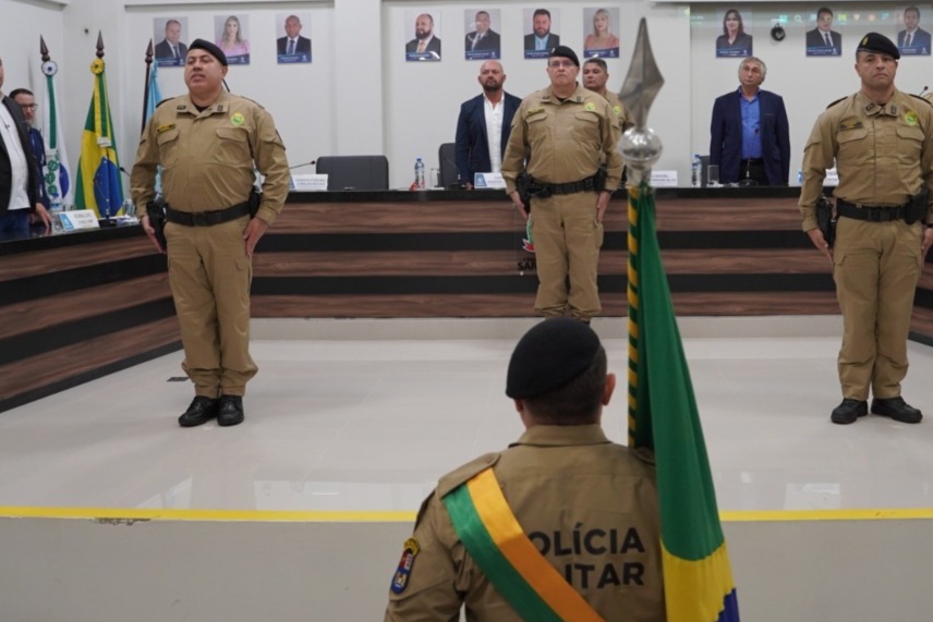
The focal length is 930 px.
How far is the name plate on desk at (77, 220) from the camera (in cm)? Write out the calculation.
Edge pixels: (55, 228), (99, 223)
Real span ≈ 23.0 cm
Span in the image = √((99 - 55)² + (228 - 223)²) = 44 px
Depth = focal length × real span / span in the image = 930 × 23.0 / 44 = 486.1 cm
